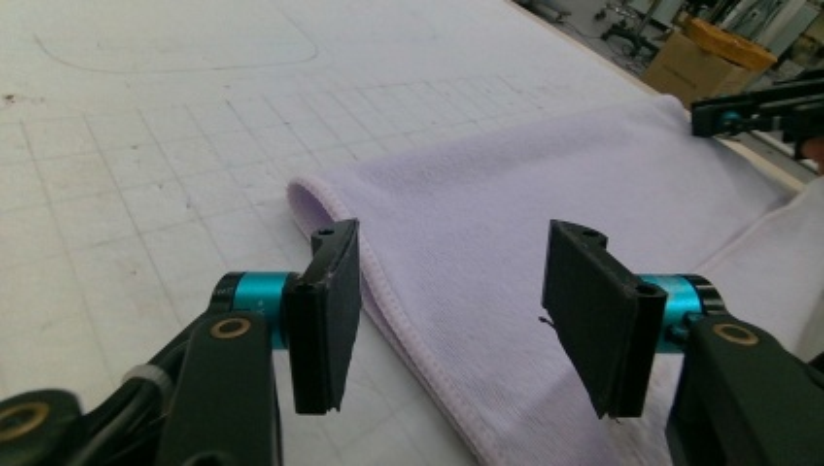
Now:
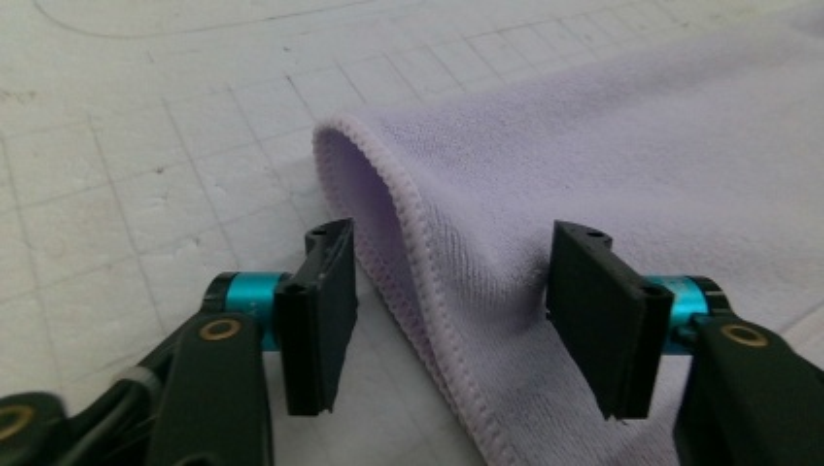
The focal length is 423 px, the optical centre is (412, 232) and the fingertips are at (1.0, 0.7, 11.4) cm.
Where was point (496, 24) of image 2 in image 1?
[380, 81]
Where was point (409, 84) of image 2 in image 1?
[315, 112]
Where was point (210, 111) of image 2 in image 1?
[172, 117]
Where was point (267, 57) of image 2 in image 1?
[212, 90]
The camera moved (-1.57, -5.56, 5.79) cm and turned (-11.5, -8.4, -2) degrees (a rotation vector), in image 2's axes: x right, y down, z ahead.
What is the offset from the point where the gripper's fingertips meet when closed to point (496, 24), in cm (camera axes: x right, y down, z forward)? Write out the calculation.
Match in image 1: (380, 81)
Lens distortion: small
Corrected for the turn = (380, 81) rotated by (11.5, 8.4, 2) degrees = (450, -24)
Disparity in y = -24 - 24 = -48 px
Pixels from centre = -24 - 232 = -256 px
Depth = (focal length · move down - pixels from centre · move ahead) / disparity = (423 · (-5.56) - (-256) · 5.79) / (-48) = (-2351.88 - (-1482.24)) / (-48) = -869.64 / (-48) = 18.1 cm
Right of the camera = (x - centre x) · depth / focal length = (496 - 412) · 18.1 / 423 = 3.6 cm
Down from the camera = (y - centre y) · depth / focal length = (24 - 232) · 18.1 / 423 = -8.9 cm
From the fingertips = (right, down, depth) - fingertips = (3.6, -8.9, 18.1) - (1.0, 0.7, 11.4) = (2.6, -9.6, 6.7) cm
Between the fingers? no
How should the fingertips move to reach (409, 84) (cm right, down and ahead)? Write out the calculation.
Match in image 1: (315, 112)
Lens distortion: small
Corrected for the turn = (315, 112) rotated by (11.5, 8.4, 2) degrees = (380, 15)
Disparity in y = 15 - 84 = -69 px
Pixels from centre = 15 - 232 = -217 px
Depth = (focal length · move down - pixels from centre · move ahead) / disparity = (423 · (-5.56) - (-217) · 5.79) / (-69) = (-2351.88 - (-1256.43)) / (-69) = -1095.45 / (-69) = 15.9 cm
Right of the camera = (x - centre x) · depth / focal length = (409 - 412) · 15.9 / 423 = -0.1 cm
Down from the camera = (y - centre y) · depth / focal length = (84 - 232) · 15.9 / 423 = -5.6 cm
From the fingertips = (right, down, depth) - fingertips = (-0.1, -5.6, 15.9) - (1.0, 0.7, 11.4) = (-1.1, -6.3, 4.5) cm
Between the fingers? no
